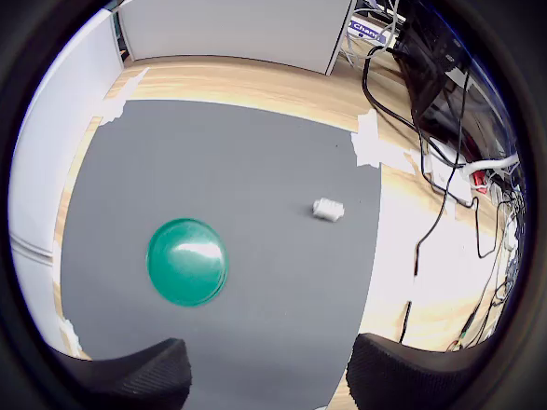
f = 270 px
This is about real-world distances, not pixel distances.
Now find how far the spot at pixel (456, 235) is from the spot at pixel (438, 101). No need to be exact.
Straight-line distance, the spot at pixel (438, 101) to the spot at pixel (456, 235): 193 millimetres.
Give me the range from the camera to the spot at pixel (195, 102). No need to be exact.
The photo places the spot at pixel (195, 102) at a depth of 295 millimetres.
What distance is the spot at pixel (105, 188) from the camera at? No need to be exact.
The depth of the spot at pixel (105, 188) is 254 millimetres.
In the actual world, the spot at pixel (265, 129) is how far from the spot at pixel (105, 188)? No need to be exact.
The direct distance between the spot at pixel (265, 129) and the spot at pixel (105, 188) works out to 207 millimetres.
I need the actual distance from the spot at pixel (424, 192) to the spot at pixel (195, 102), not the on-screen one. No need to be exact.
Measured in 3D, the distance from the spot at pixel (424, 192) to the spot at pixel (195, 102) is 317 millimetres.
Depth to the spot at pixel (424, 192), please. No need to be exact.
The photo places the spot at pixel (424, 192) at a depth of 287 millimetres.
